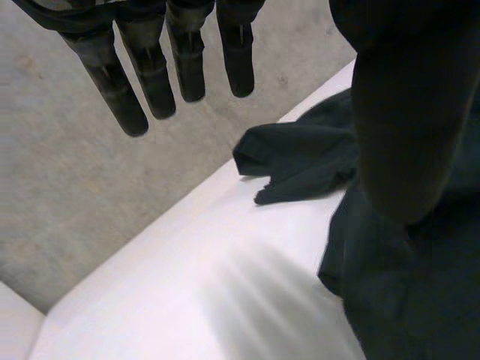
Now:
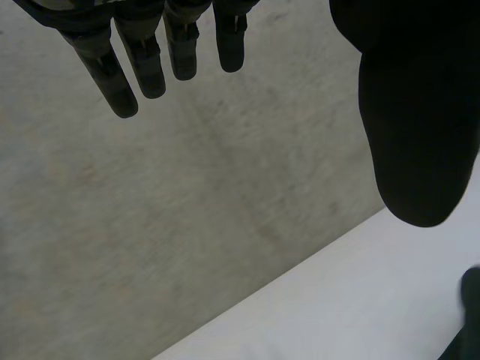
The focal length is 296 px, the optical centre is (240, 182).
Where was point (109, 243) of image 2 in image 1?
[70, 136]
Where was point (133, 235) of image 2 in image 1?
[94, 126]
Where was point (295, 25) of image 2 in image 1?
out of view
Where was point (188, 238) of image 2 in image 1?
[150, 125]
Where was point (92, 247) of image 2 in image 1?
[53, 141]
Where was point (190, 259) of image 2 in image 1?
[155, 144]
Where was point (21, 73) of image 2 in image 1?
out of view
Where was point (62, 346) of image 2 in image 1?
[47, 237]
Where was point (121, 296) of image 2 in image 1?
[94, 186]
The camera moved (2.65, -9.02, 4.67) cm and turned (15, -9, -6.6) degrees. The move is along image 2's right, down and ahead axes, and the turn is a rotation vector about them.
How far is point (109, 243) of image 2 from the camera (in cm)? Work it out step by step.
Same point in image 1: (70, 136)
Lens distortion: small
Corrected for the turn = (70, 136) rotated by (-15, 9, 6.6) degrees = (130, 199)
Shift in y = 199 − 243 = -44 px
Pixels from centre = 199 − 182 = 17 px
Depth = (focal length × move down − pixels from centre × move ahead) / shift = (296 × (-9.02) − 17 × 4.67) / (-44) = (-2669.92 − 79.39) / (-44) = -2749.31 / (-44) = 62.5 cm
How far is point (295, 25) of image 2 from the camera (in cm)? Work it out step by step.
Same point in image 1: out of view, so can't triangulate
Estimated depth ≈ 74.3 cm
